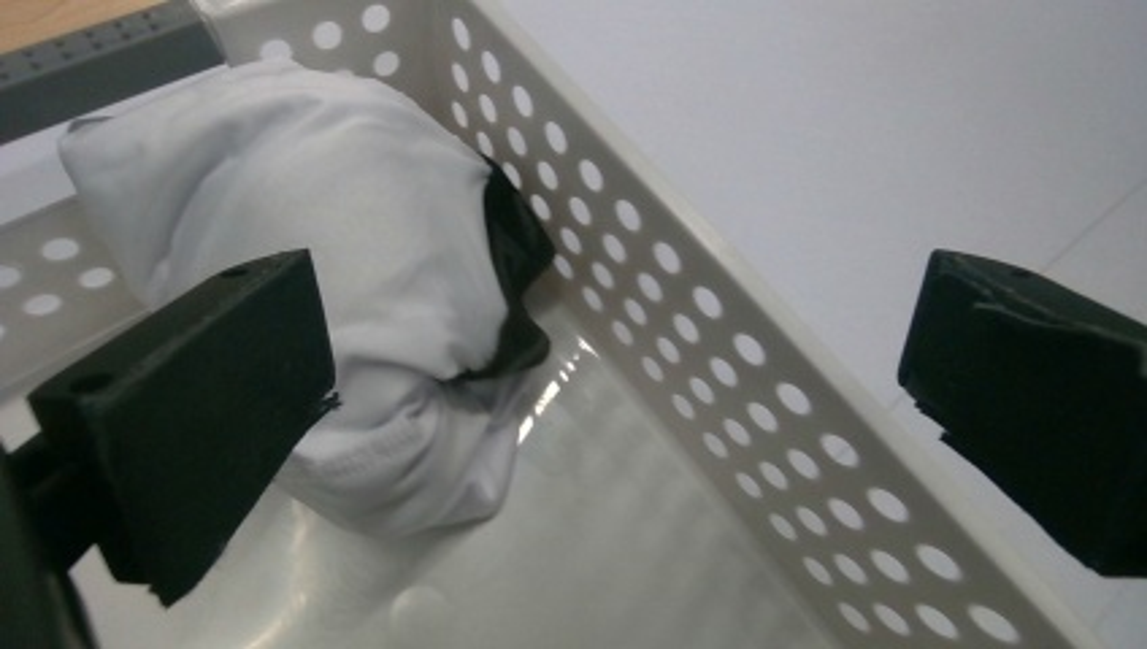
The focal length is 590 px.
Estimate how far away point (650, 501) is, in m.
0.191
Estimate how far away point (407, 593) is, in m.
0.171
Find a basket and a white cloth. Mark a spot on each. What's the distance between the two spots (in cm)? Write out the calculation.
Basket: pixel (807, 542), depth ~ 16.4 cm
White cloth: pixel (285, 158), depth ~ 13.3 cm
Difference in the image plane ~ 16.5 cm
Depth difference = 16.4 - 13.3 = 3.1 cm
Distance = sqrt(difference in the image plane**2 + depth difference**2) = sqrt(16.5**2 + 3.1**2) = 16.8 cm
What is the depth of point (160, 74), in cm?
14.2
